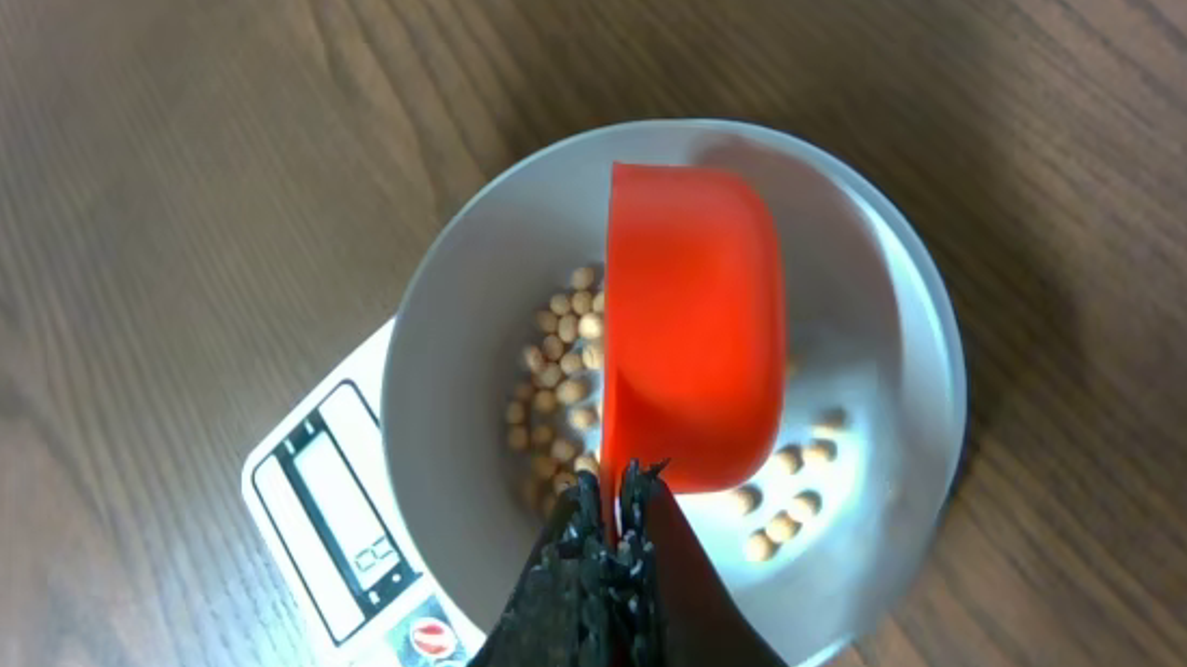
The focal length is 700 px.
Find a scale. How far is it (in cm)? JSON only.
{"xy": [391, 631], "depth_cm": 21.7}
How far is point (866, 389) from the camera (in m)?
0.169
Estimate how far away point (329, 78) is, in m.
0.295
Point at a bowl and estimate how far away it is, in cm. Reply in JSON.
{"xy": [875, 387], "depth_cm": 16.6}
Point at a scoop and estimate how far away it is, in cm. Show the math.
Position in the image: (693, 264)
Edge pixels: (691, 491), (699, 169)
Apparent size = √((699 - 691)² + (491 - 169)²) = 322 px
True size ≈ 5.7 cm
Depth = focal length · true size / apparent size = 700 · 5.7 / 322 = 12.4 cm
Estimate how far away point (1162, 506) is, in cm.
18.6
